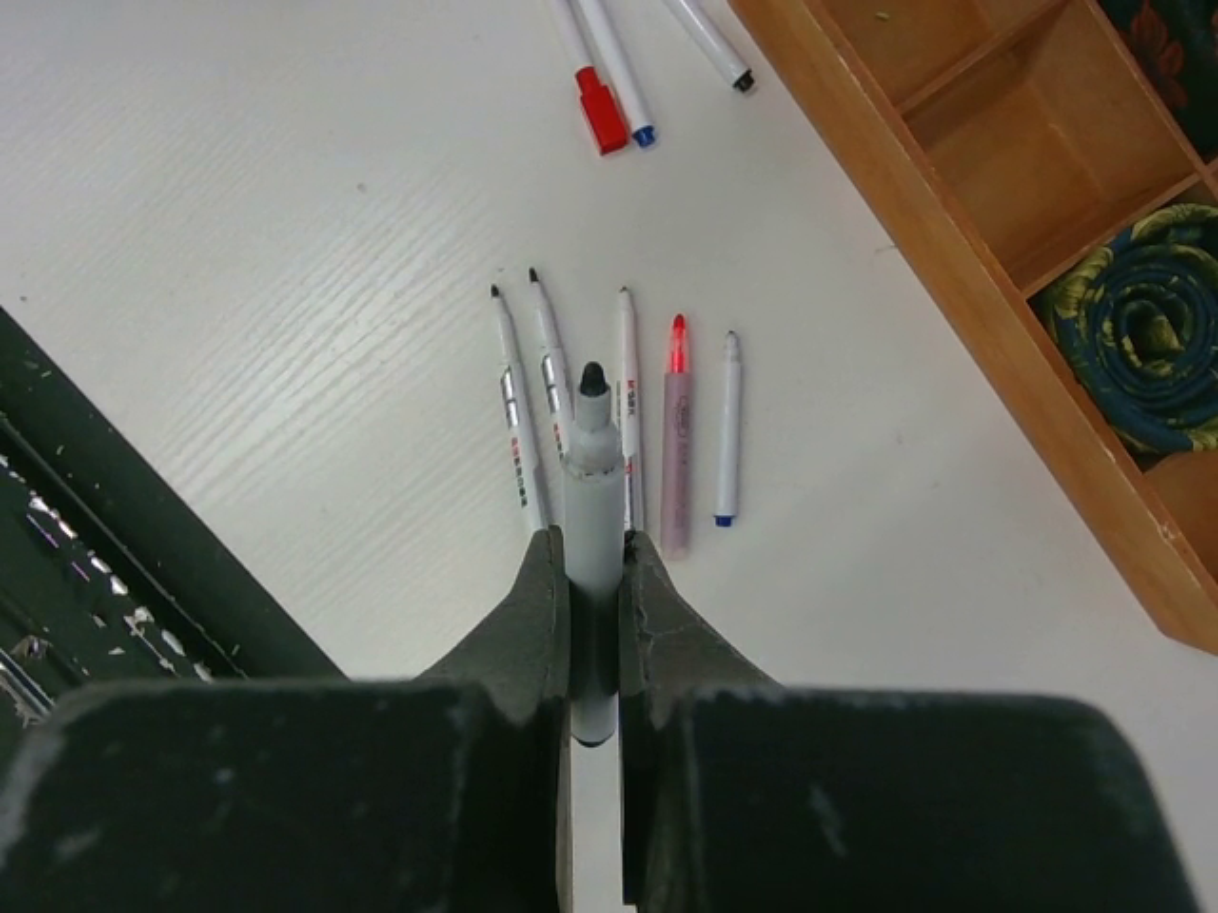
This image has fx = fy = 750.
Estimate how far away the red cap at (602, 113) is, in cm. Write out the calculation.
Physical size ≈ 3.6 cm
Endpoints: (585, 67), (616, 149)
Apparent size = √((616 - 585)² + (149 - 67)²) = 88 px
Distance from the camera = focal length · physical size / apparent size = 750 · 3.6 / 88 = 30.7 cm
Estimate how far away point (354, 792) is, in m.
0.03
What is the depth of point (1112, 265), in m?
0.27
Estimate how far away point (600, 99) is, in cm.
30.9
